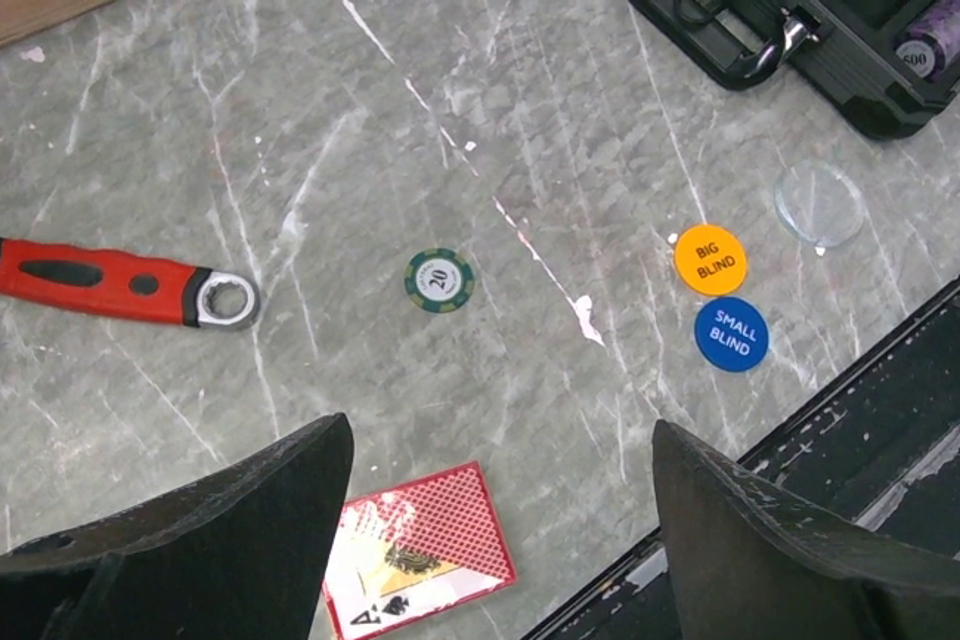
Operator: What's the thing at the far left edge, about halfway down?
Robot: It's a ring-ended wrench with a red and black handle.
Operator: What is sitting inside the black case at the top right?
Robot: purple poker chips
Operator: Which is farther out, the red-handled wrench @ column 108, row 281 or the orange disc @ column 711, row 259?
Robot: The orange disc, by depth.
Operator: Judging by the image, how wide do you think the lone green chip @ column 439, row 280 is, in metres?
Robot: Just about 0.041 m.
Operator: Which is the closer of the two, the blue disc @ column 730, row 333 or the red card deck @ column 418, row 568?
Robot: Pretty sure it's the red card deck.
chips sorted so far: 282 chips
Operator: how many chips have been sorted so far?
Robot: 282 chips
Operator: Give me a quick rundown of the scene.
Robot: A grey marble-patterned surface holds a few poker items: a green chip, two blind buttons, a red pack of cards and part of an open black case. A red-handled wrench lies on the left and a clear round disc is on the right. Two dark gripper fingers reach in from the bottom.
